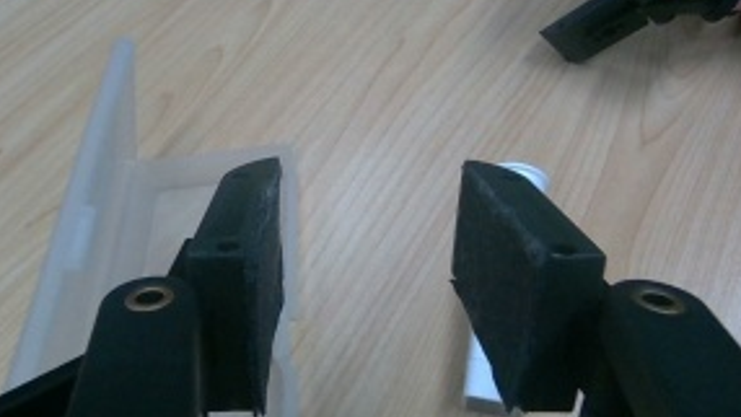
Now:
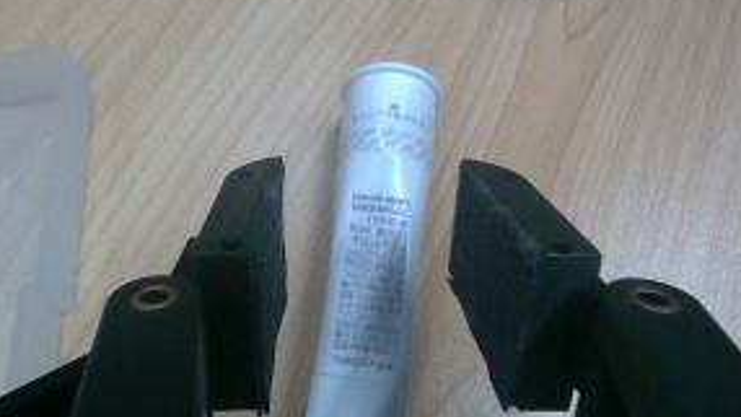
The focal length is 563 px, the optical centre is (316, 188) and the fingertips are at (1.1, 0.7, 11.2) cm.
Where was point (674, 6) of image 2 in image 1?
[728, 120]
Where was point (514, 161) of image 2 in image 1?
[600, 233]
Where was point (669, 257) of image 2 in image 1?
[719, 305]
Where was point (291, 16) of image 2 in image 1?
[434, 123]
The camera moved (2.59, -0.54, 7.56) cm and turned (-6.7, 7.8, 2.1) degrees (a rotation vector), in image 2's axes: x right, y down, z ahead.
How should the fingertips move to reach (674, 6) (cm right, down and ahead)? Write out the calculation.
In image 1: (728, 120)
Lens distortion: small
Without the rotation = (728, 120) rotated by (6.7, -7.8, -2.1) degrees = (624, 48)
Shift in x = 624 - 674 = -50 px
Pixels from centre = 624 - 316 = 308 px
Depth = (focal length · move right - pixels from centre · move ahead) / shift = (563 · 2.59 - 308 · 7.56) / (-50) = (1458.17 - 2328.48) / (-50) = -870.31 / (-50) = 17.4 cm
Right of the camera ≈ 11.2 cm
Down from the camera ≈ -5.7 cm
From the fingertips = (right, down, depth) - fingertips = (11.2, -5.7, 17.4) - (1.1, 0.7, 11.2) = (10.1, -6.4, 6.2) cm
Is that point where the fingertips would close? no
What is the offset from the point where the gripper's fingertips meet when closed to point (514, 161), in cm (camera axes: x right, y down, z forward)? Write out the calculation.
In image 1: (600, 233)
Lens distortion: small
Without the rotation = (600, 233) rotated by (6.7, -7.8, -2.1) degrees = (509, 158)
Shift in x = 509 - 514 = -5 px, too small to triangulate
Depth by eye ≈ 15.4 cm
Right of the camera = (x - centre x) · depth / focal length = (514 - 316) · 15.4 / 563 = 5.4 cm
Down from the camera = (y - centre y) · depth / focal length = (161 - 188) · 15.4 / 563 = -0.7 cm
From the fingertips = (right, down, depth) - fingertips = (5.4, -0.7, 15.4) - (1.1, 0.7, 11.2) = (4.3, -1.4, 4.2) cm
Is that point where the fingertips would close? no
